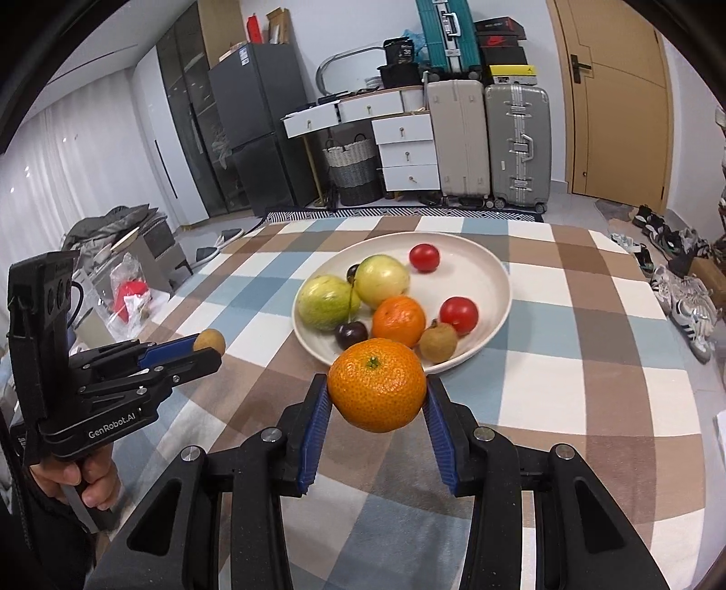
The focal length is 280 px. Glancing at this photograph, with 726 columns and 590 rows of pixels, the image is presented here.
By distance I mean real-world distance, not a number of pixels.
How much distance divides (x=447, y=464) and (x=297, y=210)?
7.053 feet

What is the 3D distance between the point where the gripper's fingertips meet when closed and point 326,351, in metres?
0.104

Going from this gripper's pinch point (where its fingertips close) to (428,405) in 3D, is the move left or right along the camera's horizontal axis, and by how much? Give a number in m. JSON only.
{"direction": "right", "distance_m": 0.020}

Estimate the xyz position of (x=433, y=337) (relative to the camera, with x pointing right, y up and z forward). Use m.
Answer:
(0.039, -0.016, 0.187)

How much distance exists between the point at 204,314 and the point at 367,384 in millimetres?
321

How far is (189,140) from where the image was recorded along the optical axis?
1.814m

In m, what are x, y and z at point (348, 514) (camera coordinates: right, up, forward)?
(-0.017, -0.118, 0.132)

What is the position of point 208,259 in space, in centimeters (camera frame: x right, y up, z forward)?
(-118.3, 38.4, 167.1)

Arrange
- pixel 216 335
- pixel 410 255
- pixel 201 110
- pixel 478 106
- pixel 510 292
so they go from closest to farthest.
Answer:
1. pixel 216 335
2. pixel 510 292
3. pixel 410 255
4. pixel 478 106
5. pixel 201 110

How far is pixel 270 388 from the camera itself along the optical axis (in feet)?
0.709

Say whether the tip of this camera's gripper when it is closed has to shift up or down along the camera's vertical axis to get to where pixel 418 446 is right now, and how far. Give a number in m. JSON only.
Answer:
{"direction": "down", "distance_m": 0.046}

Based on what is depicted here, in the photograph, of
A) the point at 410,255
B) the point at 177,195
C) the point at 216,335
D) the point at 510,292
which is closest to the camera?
the point at 216,335

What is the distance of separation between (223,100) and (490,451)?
7.985ft

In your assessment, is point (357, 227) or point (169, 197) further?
point (169, 197)

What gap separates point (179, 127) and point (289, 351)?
2987 millimetres

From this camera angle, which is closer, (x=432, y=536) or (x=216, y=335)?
(x=432, y=536)

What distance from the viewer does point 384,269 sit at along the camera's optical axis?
8.90 inches

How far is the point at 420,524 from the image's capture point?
0.398 feet

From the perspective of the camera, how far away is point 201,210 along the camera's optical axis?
8.033ft

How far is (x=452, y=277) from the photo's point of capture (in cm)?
27.2

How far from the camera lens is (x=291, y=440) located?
7.5 cm

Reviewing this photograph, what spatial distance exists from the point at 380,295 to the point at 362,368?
127mm

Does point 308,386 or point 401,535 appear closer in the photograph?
point 401,535

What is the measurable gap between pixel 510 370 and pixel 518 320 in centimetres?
5.4

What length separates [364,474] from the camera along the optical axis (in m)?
0.151

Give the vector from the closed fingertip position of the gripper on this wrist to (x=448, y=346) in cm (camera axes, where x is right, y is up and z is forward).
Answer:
(4.8, 1.5, 5.5)

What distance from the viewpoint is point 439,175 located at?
1.449 metres
